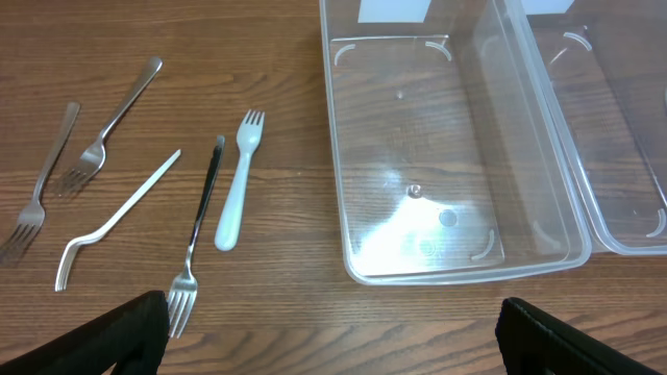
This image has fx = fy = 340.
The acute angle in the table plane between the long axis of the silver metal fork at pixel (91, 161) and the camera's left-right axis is 71°.
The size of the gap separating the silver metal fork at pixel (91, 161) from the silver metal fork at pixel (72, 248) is 5cm.
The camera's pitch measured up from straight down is 20°.
